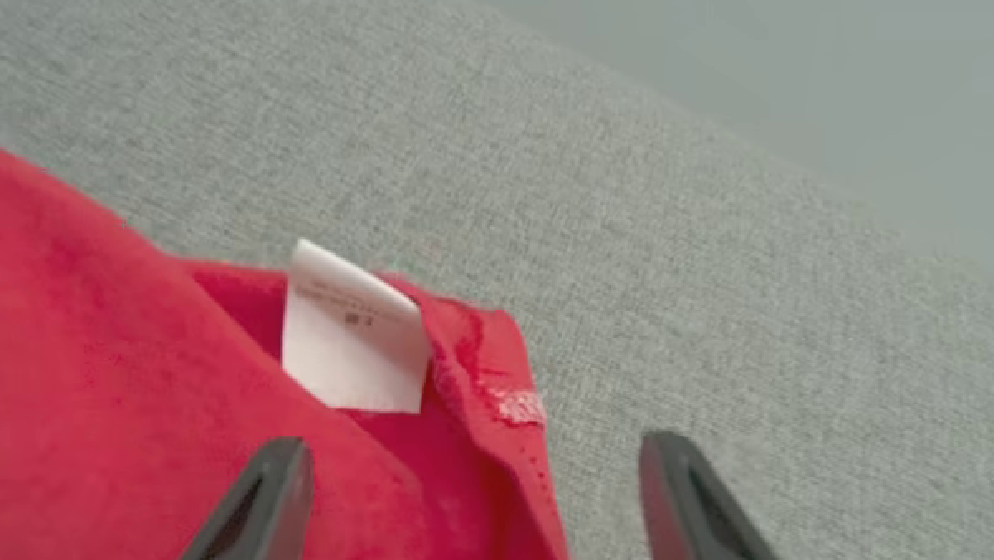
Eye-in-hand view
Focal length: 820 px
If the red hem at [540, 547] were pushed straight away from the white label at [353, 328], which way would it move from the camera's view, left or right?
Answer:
right
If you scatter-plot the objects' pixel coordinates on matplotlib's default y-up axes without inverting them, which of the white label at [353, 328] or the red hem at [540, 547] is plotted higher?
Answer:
the red hem
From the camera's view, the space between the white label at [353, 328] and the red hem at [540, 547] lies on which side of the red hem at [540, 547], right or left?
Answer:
left
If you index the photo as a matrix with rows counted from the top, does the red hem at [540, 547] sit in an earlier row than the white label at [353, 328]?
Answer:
no
